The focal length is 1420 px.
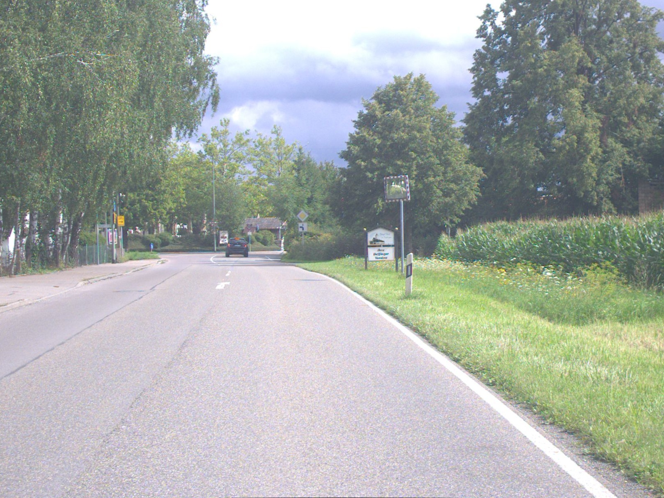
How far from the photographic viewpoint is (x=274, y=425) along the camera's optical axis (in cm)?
1068

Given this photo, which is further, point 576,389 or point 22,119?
point 22,119

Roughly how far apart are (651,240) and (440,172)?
42.3m

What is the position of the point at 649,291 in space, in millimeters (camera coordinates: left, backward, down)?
(-6552, -29337, 864)

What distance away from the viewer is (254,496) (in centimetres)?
795

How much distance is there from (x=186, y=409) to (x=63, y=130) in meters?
29.9

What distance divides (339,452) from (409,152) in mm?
68155

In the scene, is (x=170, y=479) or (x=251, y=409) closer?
(x=170, y=479)

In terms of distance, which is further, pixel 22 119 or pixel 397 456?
pixel 22 119

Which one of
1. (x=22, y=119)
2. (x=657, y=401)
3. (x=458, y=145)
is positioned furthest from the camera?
(x=458, y=145)

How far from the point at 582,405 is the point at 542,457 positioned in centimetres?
207

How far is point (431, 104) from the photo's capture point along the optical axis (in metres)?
78.0

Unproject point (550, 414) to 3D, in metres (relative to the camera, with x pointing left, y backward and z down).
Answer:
(-1.76, -11.42, 1.32)

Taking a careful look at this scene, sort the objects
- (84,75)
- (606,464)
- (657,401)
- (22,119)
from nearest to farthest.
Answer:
1. (606,464)
2. (657,401)
3. (22,119)
4. (84,75)

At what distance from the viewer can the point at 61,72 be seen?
37326 mm

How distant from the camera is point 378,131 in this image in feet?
253

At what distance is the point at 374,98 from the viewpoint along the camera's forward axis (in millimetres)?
78820

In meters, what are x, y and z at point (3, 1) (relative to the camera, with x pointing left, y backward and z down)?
(8.71, -37.65, -6.52)

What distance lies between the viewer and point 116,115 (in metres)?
39.2

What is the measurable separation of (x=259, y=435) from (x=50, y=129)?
103 ft

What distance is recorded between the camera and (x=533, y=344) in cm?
1700

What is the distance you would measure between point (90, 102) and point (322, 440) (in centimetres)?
3222

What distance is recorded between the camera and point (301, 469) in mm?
8781
